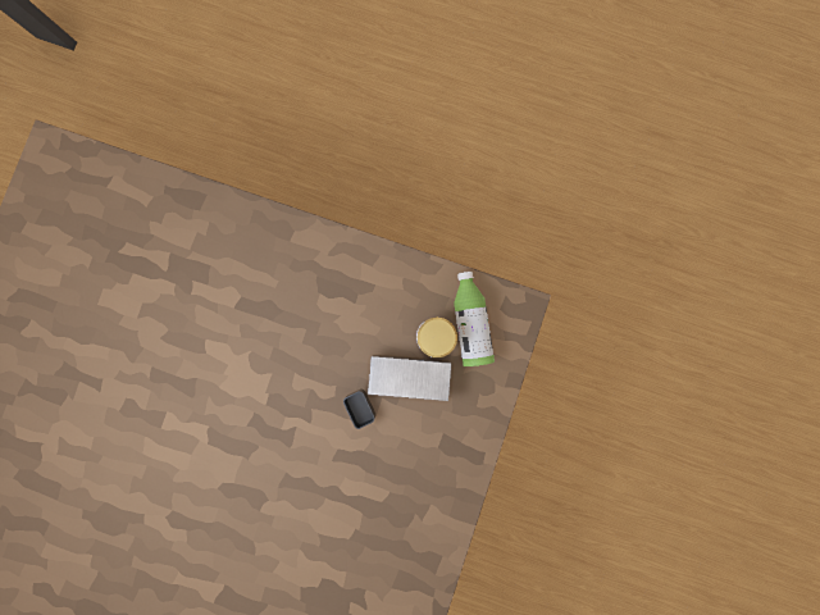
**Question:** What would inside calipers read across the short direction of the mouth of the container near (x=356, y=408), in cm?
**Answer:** 4.0 centimeters.

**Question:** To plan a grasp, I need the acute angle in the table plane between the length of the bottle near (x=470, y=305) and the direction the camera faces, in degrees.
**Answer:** 9 deg.

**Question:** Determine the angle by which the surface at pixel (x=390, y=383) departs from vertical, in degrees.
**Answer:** 90 deg.

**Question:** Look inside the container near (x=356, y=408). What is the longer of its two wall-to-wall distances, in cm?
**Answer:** 6.4 centimeters.

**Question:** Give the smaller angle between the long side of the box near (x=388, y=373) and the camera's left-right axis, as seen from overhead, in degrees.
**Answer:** 5 deg.

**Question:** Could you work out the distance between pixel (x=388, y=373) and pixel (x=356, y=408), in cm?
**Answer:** 12.0 centimeters.

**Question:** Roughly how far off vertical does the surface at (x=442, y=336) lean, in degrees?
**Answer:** 90 deg.

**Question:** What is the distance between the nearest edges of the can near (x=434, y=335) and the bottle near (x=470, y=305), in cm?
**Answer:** 1.2 centimeters.

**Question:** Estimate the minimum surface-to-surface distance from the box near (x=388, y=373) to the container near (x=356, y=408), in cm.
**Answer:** 1.2 centimeters.

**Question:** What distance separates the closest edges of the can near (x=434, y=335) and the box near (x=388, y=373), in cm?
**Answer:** 1.1 centimeters.

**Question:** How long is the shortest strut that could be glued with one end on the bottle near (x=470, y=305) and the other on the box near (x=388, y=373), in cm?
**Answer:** 2.7 centimeters.

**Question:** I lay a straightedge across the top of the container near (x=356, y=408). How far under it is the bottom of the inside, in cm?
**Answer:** 3.2 centimeters.

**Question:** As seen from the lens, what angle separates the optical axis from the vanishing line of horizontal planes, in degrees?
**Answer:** 87 deg.

